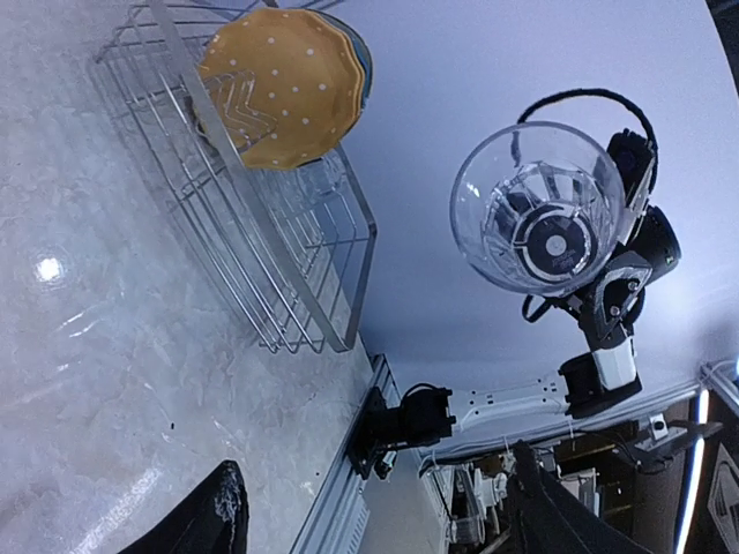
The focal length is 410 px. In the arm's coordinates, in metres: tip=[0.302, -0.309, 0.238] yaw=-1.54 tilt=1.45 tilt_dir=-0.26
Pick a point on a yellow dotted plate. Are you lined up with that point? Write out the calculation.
Yellow dotted plate: pixel (304, 64)
Where the gripper would land if lowered straight down: (19, 479)
Error right in the picture ≈ -0.017 m, after correcting for the viewing angle (in raw pixels, the point is right of the landing spot)
Error up in the picture ≈ 0.440 m
Picture right, in the arm's axes = (cos(yaw), sin(yaw)) = (cos(-1.54), sin(-1.54)) = (0.031, -1.000)
Picture up, in the arm's axes = (-sin(yaw), cos(yaw)) = (1.000, 0.031)
Move = error right * picture right + error up * picture up = -0.017 * (0.031, -1.000) + 0.440 * (1.000, 0.031) = (0.439, 0.031) m
New position = tip + move = (0.302, -0.309) + (0.439, 0.031) = (0.741, -0.278) m
Distance to move = sqrt(0.439^2 + 0.031^2) = 0.440 m
Lined up (within 0.02 m)? 0.440 >= 0.02, so no
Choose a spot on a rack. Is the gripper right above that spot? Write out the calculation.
Rack: pixel (289, 266)
Where the gripper would land if lowered straight down: (19, 479)
Error right in the picture ≈ 0.094 m
Error up in the picture ≈ 0.228 m
Picture right, in the arm's axes = (cos(yaw), sin(yaw)) = (cos(-1.54), sin(-1.54)) = (0.031, -1.000)
Picture up, in the arm's axes = (-sin(yaw), cos(yaw)) = (1.000, 0.031)
Move = error right * picture right + error up * picture up = 0.094 * (0.031, -1.000) + 0.228 * (1.000, 0.031) = (0.231, -0.087) m
New position = tip + move = (0.302, -0.309) + (0.231, -0.087) = (0.533, -0.396) m
Distance to move = sqrt(0.231^2 + (-0.087)^2) = 0.247 m
Lined up (within 0.02 m)? 0.247 >= 0.02, so no
